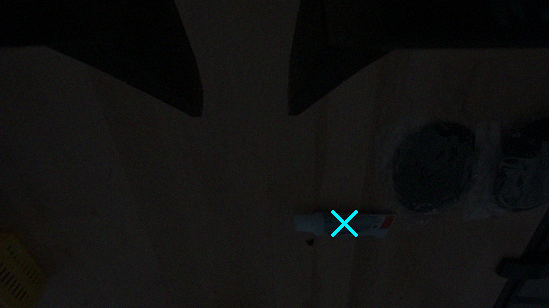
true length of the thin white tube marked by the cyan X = 0.104 m
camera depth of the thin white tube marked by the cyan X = 0.275 m
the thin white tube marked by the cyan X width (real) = 0.026 m
